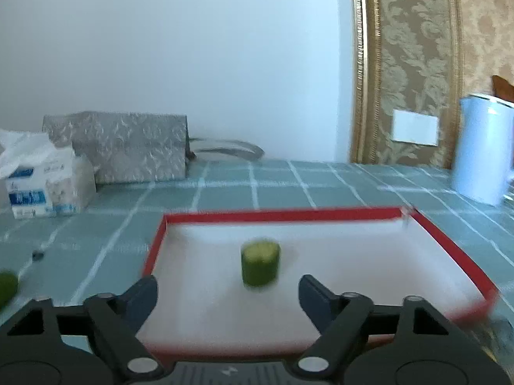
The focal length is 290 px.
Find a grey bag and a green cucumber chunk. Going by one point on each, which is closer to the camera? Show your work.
Grey bag: at (131, 152), depth ≈ 50.5 cm
Green cucumber chunk: at (260, 267), depth ≈ 24.6 cm
Compare the depths: 24.6 < 50.5
Closer: green cucumber chunk
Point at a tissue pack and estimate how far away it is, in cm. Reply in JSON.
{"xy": [45, 185], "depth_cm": 37.4}
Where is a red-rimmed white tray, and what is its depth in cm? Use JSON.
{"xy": [270, 215], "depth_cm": 34.0}
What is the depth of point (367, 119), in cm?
68.8
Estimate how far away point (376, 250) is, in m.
0.31
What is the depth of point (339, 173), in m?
0.59
